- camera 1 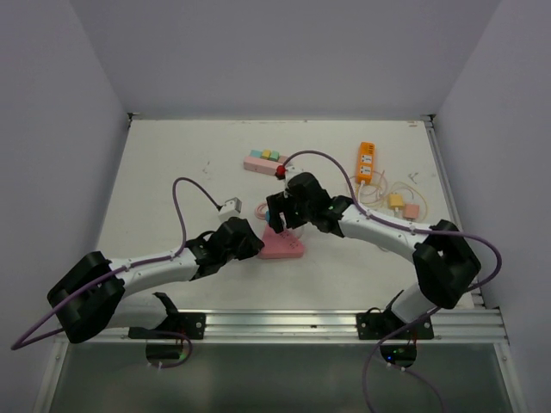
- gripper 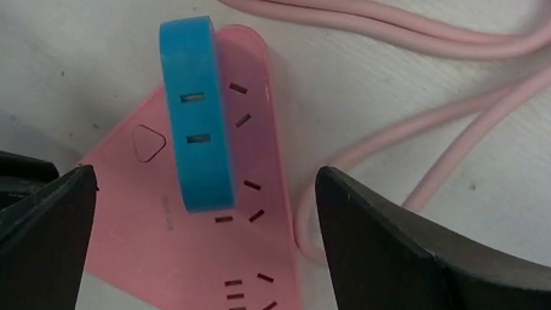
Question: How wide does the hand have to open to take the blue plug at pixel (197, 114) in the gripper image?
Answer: 1.7 cm

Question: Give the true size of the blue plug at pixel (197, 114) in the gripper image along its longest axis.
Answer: 6.0 cm

